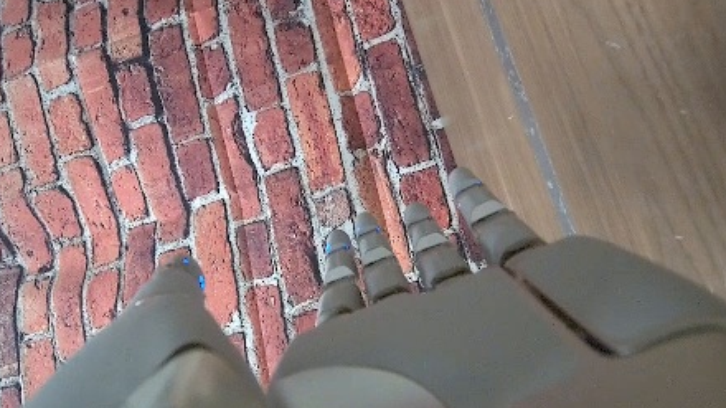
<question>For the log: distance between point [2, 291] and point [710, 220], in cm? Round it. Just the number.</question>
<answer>92</answer>
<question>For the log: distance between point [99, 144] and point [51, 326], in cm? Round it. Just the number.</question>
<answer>29</answer>
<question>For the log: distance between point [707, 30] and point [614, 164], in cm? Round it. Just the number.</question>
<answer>8</answer>
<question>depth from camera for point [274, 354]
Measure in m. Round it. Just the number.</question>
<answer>0.54</answer>
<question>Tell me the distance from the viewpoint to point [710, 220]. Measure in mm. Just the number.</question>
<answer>150</answer>
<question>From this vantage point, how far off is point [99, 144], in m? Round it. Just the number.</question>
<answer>0.60</answer>
